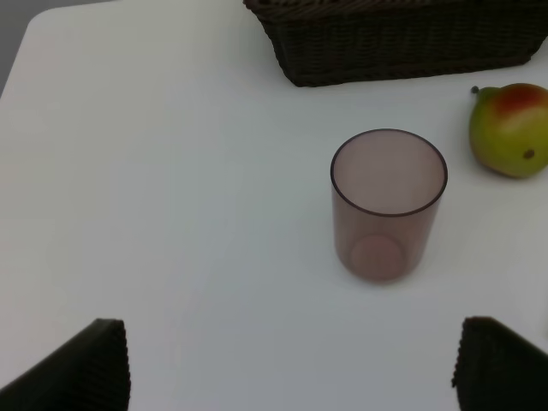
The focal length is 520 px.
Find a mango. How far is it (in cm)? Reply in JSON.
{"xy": [510, 129], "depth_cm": 35.5}
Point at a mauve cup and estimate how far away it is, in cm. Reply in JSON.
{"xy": [388, 205], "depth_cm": 33.9}
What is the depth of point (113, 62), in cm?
51.6
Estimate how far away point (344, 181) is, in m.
0.319
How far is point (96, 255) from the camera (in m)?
0.390
